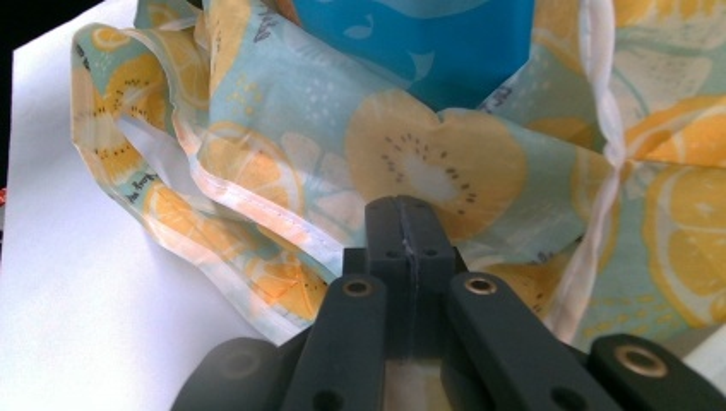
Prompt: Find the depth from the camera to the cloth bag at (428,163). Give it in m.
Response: Approximately 0.10 m.

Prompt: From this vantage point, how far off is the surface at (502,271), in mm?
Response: Approximately 96 mm.

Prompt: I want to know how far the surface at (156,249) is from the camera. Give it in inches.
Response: Approximately 7 in.

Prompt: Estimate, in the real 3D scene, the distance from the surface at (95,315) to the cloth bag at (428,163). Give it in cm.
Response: Approximately 15 cm.

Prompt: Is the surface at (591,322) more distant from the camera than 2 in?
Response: Yes.

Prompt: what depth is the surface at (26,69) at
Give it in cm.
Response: Approximately 31 cm.

